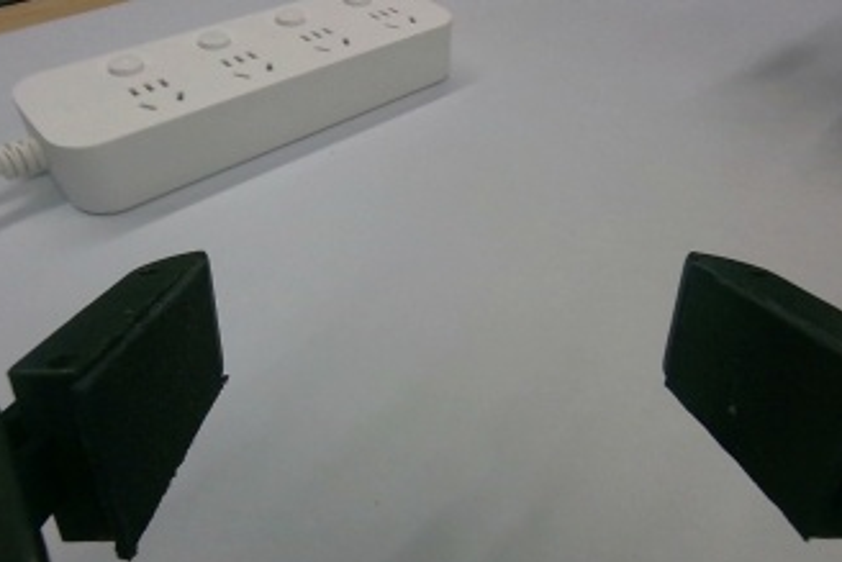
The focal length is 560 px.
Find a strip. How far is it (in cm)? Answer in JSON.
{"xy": [234, 98], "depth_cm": 22.8}
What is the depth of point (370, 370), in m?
0.178
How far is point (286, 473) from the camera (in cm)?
15.4
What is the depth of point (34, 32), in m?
0.328
